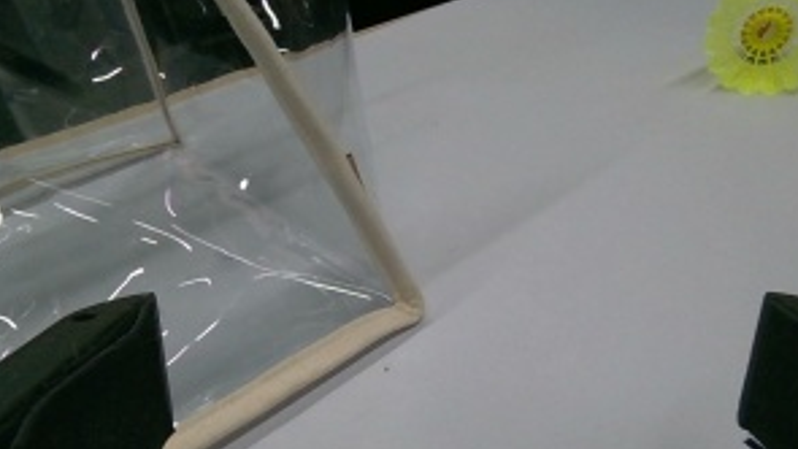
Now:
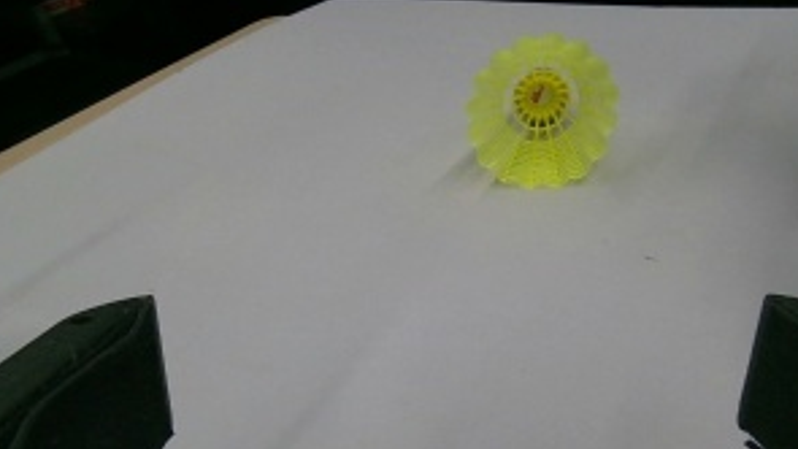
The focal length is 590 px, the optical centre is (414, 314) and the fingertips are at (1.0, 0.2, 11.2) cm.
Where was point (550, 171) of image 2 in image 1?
[767, 83]
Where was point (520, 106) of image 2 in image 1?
[745, 38]
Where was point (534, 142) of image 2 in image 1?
[754, 66]
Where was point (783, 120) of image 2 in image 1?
out of view
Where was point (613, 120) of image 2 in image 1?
out of view
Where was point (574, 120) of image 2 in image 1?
[795, 49]
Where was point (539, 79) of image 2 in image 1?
[769, 16]
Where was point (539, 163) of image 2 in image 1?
[758, 78]
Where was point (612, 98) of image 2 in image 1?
out of view
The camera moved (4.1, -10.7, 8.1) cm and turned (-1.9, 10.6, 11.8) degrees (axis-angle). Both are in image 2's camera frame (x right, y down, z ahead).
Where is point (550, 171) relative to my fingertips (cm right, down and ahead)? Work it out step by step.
Match in image 1: (767, 83)
Lens distortion: small
With the camera's turn undone = (767, 83) rotated by (1.9, -10.6, -11.8) degrees = (586, 27)
Parallax in y = 27 - 171 = -144 px
Pixels from centre = 27 - 314 = -287 px
Depth = (focal length · move down - pixels from centre · move ahead) / parallax = (590 · (-10.7) - (-287) · 8.1) / (-144) = (-6313 - (-2324.7)) / (-144) = -3988.3 / (-144) = 27.7 cm
Right of the camera = (x - centre x) · depth / focal length = (550 - 414) · 27.7 / 590 = 6.4 cm
Down from the camera = (y - centre y) · depth / focal length = (171 - 314) · 27.7 / 590 = -6.7 cm
From the fingertips = (right, down, depth) - fingertips = (6.4, -6.7, 27.7) - (1.0, 0.2, 11.2) = (5.4, -6.9, 16.5) cm
Between the fingers? no
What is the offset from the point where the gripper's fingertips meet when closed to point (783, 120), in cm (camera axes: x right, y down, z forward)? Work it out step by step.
Match in image 1: out of view, so can't triangulate
Estimated depth ≈ 28.6 cm
Right of the camera ≈ 18.1 cm
Down from the camera ≈ -9.5 cm
From the fingertips = (right, down, depth) - fingertips = (18.1, -9.5, 28.6) - (1.0, 0.2, 11.2) = (17.1, -9.7, 17.4) cm
Between the fingers? no
